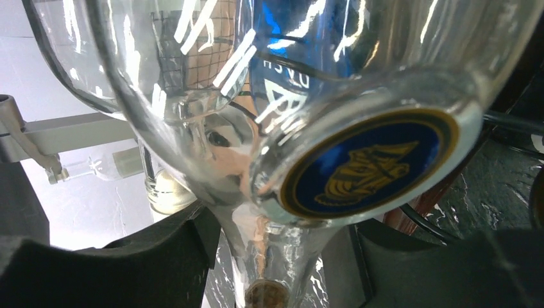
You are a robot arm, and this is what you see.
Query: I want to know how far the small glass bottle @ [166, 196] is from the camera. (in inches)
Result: 6.6 in.
